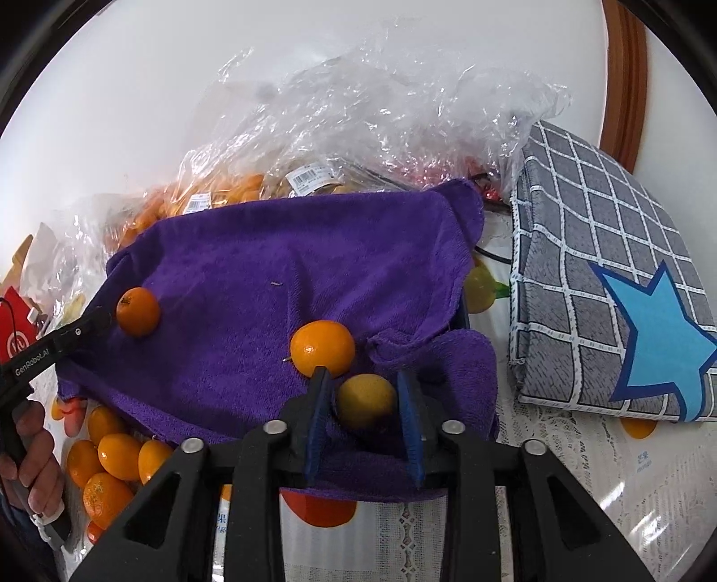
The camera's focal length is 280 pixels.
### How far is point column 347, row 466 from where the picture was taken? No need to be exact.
3 in

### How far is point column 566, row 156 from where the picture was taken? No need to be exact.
8 in

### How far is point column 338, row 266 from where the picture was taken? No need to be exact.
8 in

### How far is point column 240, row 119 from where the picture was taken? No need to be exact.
11 in

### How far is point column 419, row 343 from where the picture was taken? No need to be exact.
5 in

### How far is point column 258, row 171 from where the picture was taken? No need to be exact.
12 in

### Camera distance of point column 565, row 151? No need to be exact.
8 in

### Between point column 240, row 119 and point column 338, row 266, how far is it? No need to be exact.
11 in

